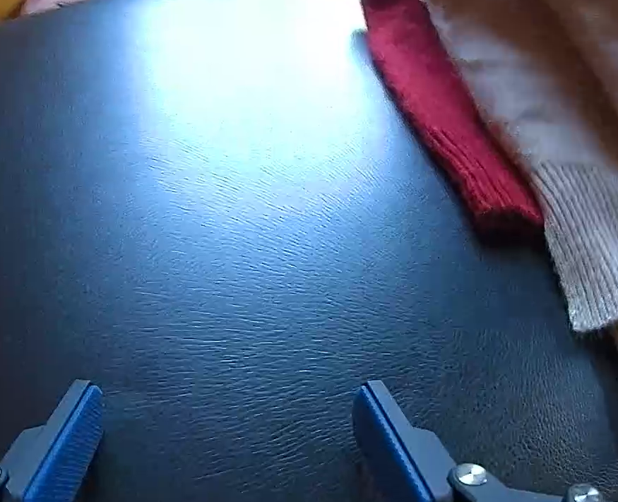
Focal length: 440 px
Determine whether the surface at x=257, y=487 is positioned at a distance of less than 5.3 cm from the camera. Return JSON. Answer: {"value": false}
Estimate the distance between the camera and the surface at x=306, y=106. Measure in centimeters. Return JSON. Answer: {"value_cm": 23.1}
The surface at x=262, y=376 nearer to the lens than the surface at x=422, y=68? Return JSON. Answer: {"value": true}
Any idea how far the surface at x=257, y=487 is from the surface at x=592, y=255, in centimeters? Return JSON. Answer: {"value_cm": 17.6}
